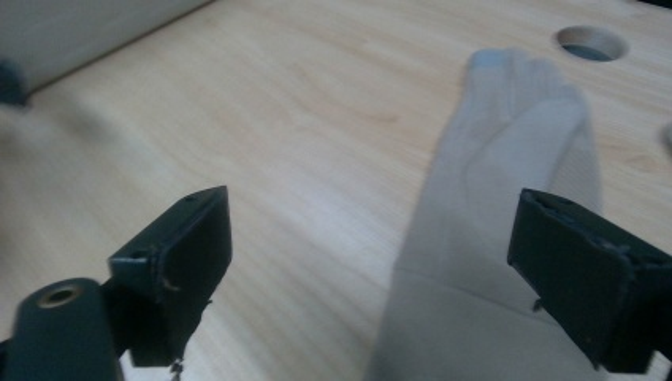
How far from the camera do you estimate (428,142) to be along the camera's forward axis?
213mm

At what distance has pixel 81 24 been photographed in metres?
0.262

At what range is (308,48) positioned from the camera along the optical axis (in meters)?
0.280

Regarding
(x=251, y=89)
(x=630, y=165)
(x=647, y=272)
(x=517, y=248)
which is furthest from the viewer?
(x=251, y=89)

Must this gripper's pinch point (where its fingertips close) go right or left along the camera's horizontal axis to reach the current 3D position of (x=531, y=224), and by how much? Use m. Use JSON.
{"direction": "right", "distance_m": 0.040}

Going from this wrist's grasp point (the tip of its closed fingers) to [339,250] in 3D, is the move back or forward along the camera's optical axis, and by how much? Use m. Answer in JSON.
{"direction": "forward", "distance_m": 0.062}

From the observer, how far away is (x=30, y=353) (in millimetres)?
49

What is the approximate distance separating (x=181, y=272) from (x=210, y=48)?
0.871ft

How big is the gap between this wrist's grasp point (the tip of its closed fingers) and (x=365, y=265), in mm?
63

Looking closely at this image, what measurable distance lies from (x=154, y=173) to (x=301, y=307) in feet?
0.413

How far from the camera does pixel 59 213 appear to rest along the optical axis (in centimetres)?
19.6

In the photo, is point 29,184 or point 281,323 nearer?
point 281,323

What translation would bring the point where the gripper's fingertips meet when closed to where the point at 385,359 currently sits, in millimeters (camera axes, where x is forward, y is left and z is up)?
(31, -12, -62)

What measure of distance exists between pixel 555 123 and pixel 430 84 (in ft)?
0.275

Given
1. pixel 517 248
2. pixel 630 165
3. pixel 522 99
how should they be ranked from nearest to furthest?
1. pixel 517 248
2. pixel 630 165
3. pixel 522 99

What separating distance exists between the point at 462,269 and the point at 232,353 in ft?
0.366

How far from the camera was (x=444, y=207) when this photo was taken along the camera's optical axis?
0.607 feet

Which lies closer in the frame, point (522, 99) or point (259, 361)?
point (259, 361)

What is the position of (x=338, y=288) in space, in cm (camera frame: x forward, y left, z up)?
(16.3, -0.2, -4.6)

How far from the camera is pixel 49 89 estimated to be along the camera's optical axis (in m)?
0.263

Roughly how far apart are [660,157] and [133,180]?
1.014ft

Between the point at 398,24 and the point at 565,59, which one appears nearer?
the point at 565,59

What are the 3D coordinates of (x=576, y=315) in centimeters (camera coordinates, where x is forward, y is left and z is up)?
(7.3, -5.2, -2.7)

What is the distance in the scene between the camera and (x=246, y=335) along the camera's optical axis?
15.3 cm

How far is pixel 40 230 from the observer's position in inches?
7.46

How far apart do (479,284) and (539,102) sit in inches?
5.39

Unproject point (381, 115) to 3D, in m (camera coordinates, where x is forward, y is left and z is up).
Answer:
(0.229, -0.031, 0.051)
